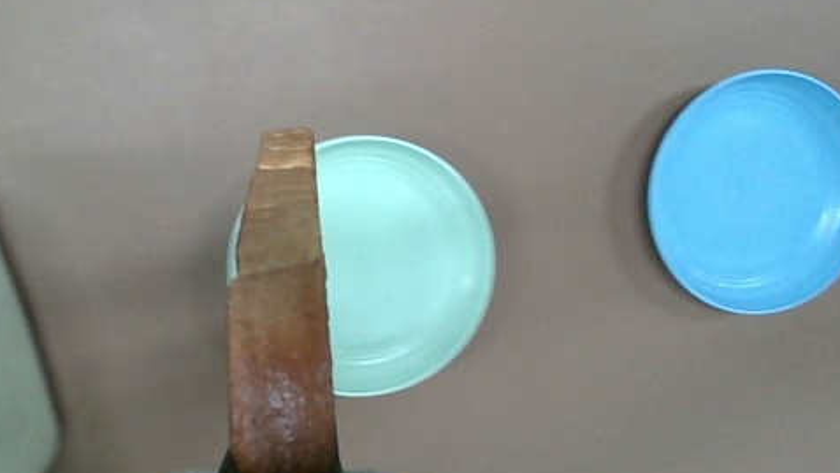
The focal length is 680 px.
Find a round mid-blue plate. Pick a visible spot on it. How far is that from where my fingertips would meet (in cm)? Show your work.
Where the fingertips would meet: at (287, 441), depth ≈ 16.4 cm
Round mid-blue plate: at (765, 183), depth ≈ 56.1 cm
Forward = object depth − fingertip depth = 56.1 − 16.4 = 39.7 cm
Right of the fingertips ≈ 37.1 cm
Down from the fingertips ≈ -6.2 cm
Distance = √(forward² + right² + down²) = √(39.7² + 37.1² + (-6.2)²) = 54.7 cm
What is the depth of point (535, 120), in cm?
53.8
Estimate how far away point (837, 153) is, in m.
0.560
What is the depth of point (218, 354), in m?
0.529
